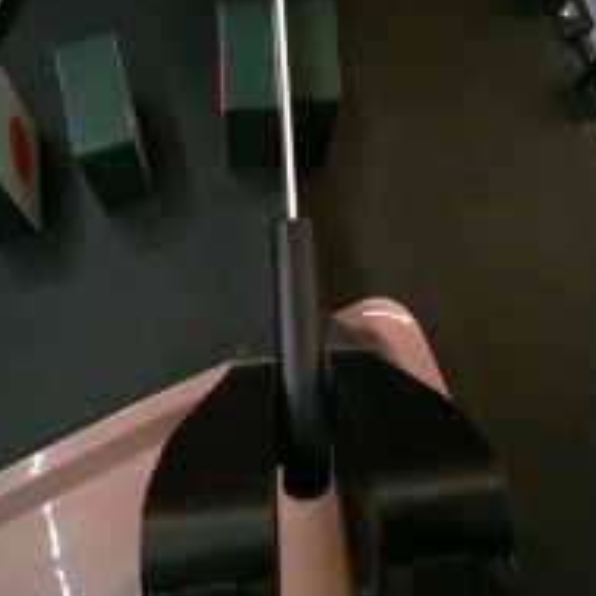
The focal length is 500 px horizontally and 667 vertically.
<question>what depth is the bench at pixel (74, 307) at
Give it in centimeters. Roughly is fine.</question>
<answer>22 centimeters</answer>
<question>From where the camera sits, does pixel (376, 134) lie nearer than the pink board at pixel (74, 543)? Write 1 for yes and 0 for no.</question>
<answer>0</answer>
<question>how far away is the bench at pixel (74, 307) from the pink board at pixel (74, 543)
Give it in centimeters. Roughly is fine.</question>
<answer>7 centimeters</answer>
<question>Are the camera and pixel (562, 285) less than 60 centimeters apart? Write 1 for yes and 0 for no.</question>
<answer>1</answer>
